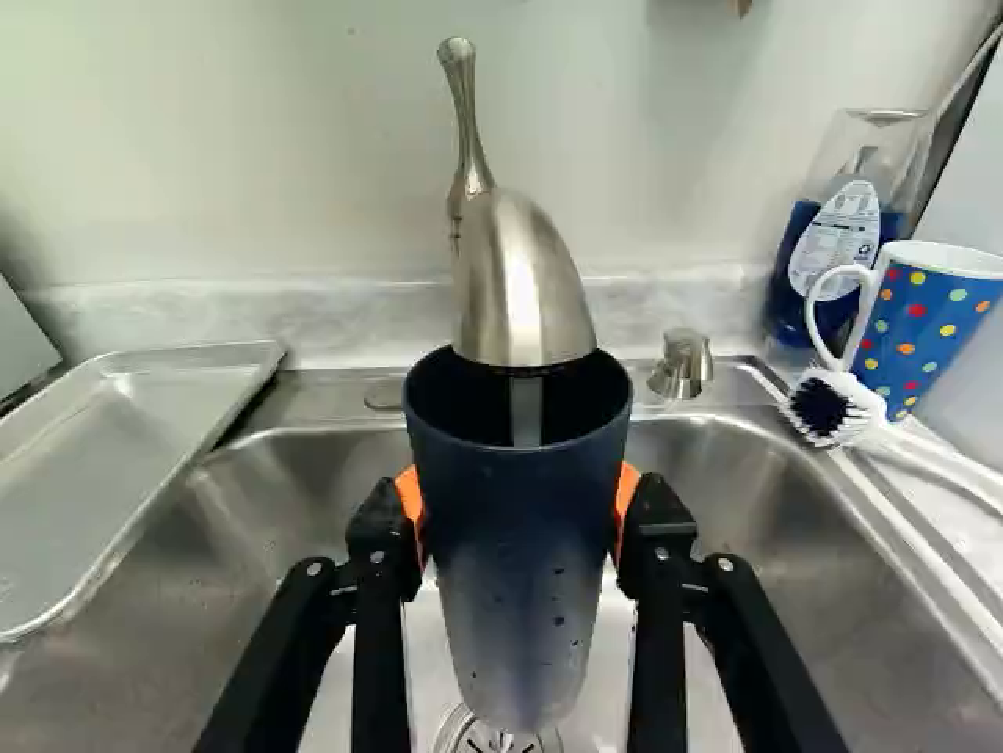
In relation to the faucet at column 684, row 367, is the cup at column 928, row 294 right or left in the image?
right
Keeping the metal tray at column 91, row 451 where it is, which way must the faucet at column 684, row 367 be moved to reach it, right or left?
left
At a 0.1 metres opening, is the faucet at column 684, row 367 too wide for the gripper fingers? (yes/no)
no
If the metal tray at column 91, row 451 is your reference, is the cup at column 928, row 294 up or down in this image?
up
